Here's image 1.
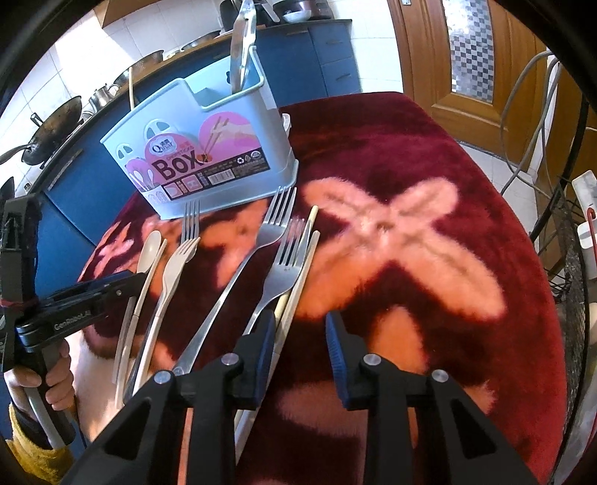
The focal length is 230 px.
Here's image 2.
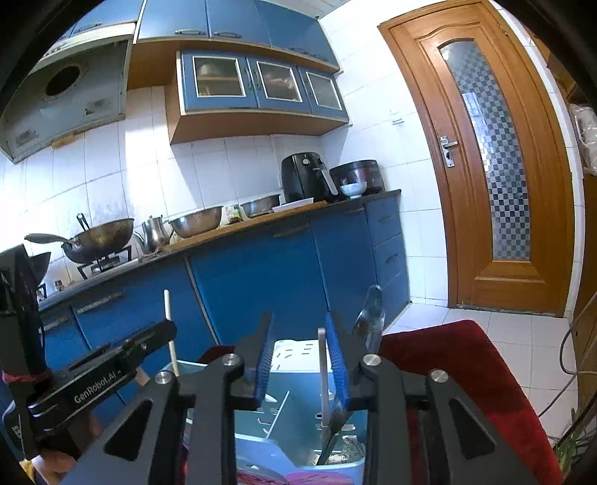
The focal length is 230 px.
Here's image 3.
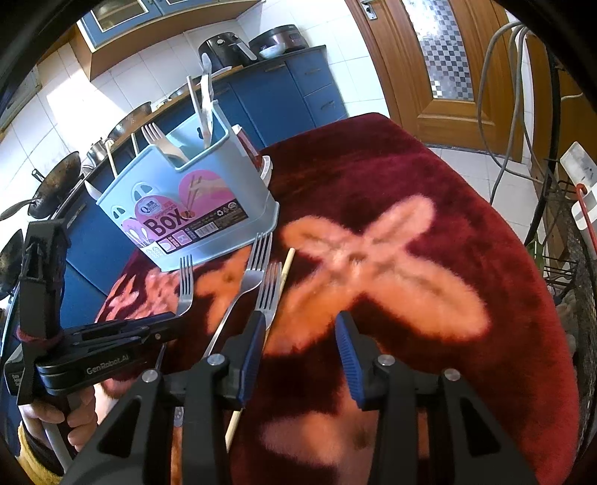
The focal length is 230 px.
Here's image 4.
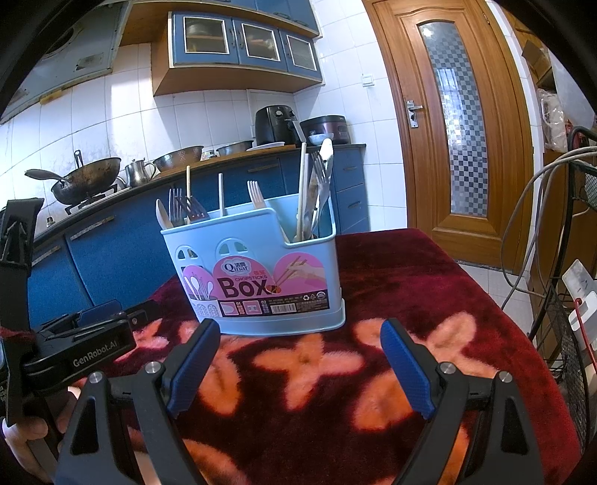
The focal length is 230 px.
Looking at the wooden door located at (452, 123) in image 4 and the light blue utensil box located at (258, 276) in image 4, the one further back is the wooden door.
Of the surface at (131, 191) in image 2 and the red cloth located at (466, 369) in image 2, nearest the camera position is the red cloth located at (466, 369) in image 2.
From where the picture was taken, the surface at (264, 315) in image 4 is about 0.24 m away.
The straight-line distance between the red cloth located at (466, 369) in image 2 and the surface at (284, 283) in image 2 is 0.64 m.
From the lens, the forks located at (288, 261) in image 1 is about 0.15 m away.
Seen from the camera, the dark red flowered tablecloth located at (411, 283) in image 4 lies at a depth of 0.29 m.
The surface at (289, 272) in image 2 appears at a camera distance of 0.81 m.
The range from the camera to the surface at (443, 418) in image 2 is 0.05 m.
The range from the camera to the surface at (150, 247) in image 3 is 0.24 m.
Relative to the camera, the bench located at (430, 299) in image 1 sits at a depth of 0.11 m.
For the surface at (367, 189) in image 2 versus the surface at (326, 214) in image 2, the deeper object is the surface at (367, 189) in image 2.
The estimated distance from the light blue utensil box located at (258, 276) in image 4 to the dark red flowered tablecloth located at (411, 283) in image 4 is 0.21 m.
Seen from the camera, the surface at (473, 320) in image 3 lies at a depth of 0.09 m.
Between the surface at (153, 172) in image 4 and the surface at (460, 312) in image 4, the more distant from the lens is the surface at (153, 172) in image 4.
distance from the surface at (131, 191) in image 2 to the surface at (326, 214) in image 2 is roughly 0.93 m
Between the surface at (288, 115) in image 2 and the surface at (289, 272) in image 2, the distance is 0.87 m.
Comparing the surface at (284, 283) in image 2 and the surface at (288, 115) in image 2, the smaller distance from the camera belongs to the surface at (284, 283) in image 2.
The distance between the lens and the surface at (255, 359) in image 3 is 0.09 m.
